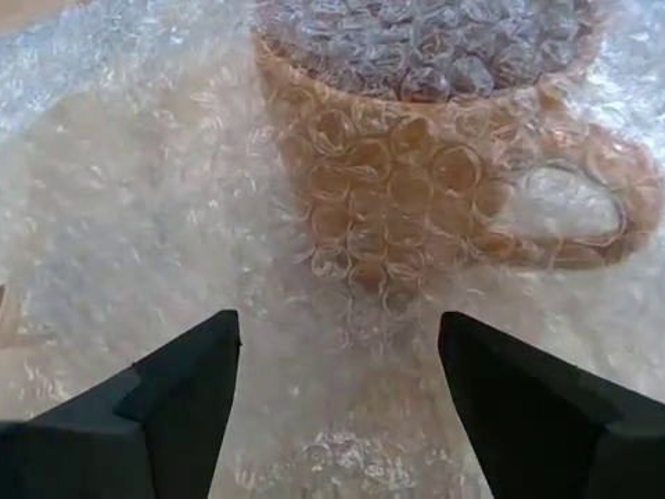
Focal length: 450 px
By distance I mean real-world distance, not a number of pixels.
The distance separating point (x=532, y=435) and point (x=586, y=379) is roughly 1.2 cm.
The distance from the camera to point (x=69, y=284) is 18.5 cm.
The z-distance from the camera to point (x=618, y=451) is 5.7 cm.
Point (x=586, y=379) sits 7.3 cm from the camera.
